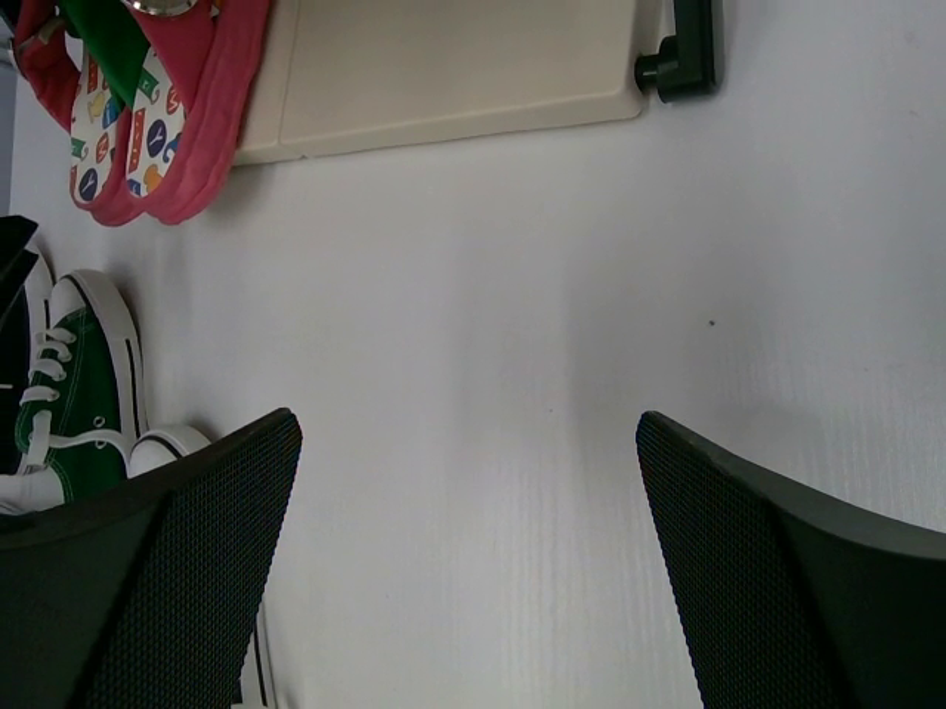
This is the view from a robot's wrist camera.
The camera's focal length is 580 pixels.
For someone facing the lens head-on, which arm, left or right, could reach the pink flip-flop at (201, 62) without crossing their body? Right
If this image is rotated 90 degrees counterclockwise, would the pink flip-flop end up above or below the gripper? Below
